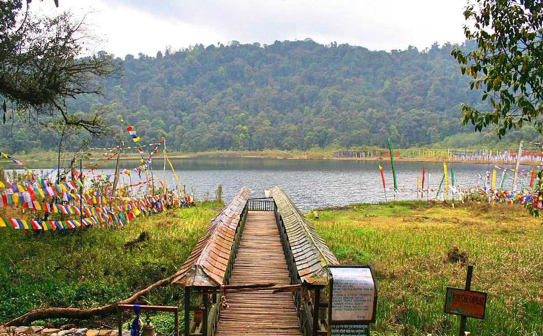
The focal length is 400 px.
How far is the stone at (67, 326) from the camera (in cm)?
734.0
